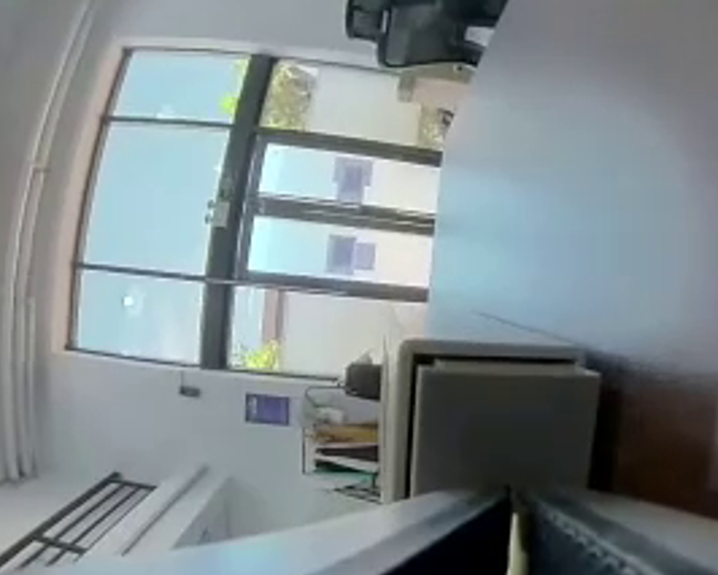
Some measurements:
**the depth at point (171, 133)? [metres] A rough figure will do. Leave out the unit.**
4.83

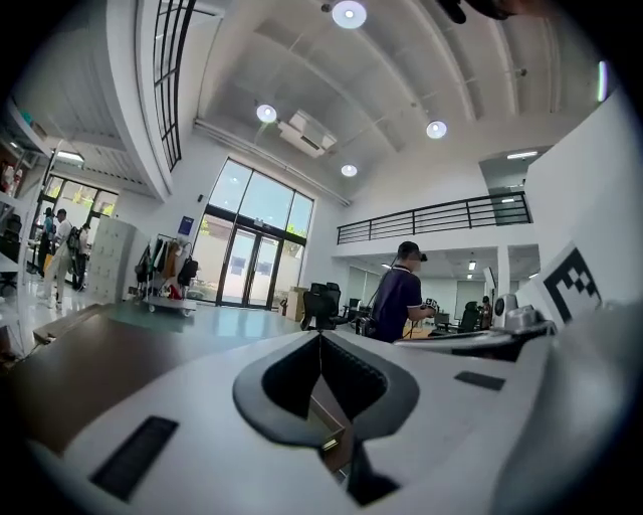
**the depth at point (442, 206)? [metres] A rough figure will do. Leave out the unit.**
3.49

